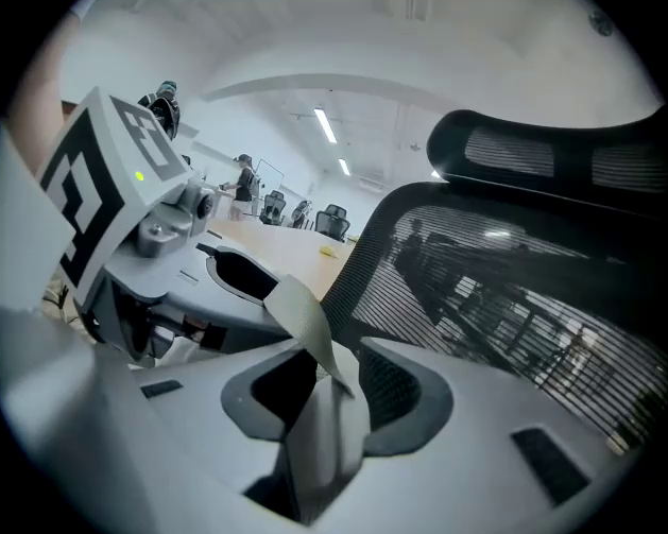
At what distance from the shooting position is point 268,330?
0.08 metres

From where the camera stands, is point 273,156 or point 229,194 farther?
point 273,156

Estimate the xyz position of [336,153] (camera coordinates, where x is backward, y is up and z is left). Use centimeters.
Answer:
(-443.0, 360.7, -6.0)

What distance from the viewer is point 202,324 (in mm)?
65

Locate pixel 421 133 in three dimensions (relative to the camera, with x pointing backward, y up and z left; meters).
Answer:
(-2.529, 2.837, -1.855)

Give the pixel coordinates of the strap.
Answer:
(303,316)

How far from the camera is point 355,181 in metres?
4.82

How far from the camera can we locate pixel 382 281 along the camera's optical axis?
221 millimetres

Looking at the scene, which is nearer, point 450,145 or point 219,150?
point 450,145

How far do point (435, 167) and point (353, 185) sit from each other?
5.34 meters

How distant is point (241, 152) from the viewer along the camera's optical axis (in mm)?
2690

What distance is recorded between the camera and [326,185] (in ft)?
16.38

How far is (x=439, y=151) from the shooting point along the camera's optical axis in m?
0.16

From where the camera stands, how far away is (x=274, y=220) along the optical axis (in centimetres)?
378.0

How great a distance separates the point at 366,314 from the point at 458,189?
0.684ft

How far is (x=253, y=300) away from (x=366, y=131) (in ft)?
14.84

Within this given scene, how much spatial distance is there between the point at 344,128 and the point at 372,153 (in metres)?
1.18

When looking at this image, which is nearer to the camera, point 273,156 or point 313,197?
point 273,156
